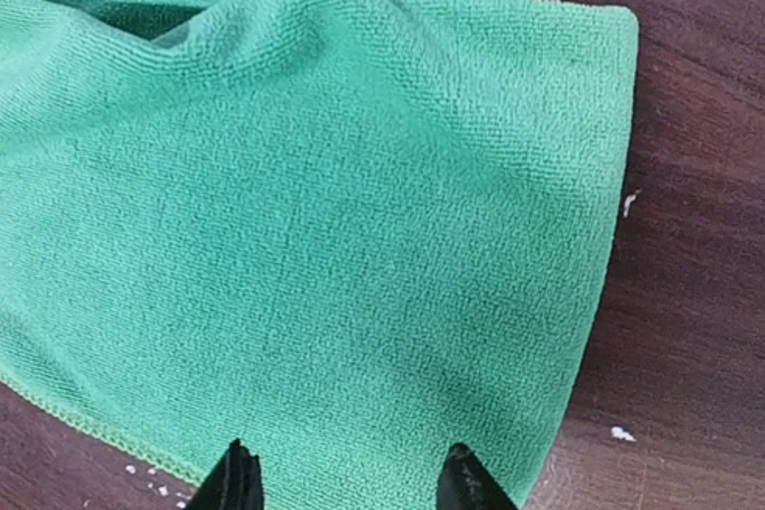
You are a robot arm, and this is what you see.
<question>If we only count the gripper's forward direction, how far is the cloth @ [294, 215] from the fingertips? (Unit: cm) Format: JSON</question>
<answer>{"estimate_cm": 6.2}</answer>
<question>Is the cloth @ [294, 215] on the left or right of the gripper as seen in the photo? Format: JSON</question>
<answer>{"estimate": "left"}</answer>
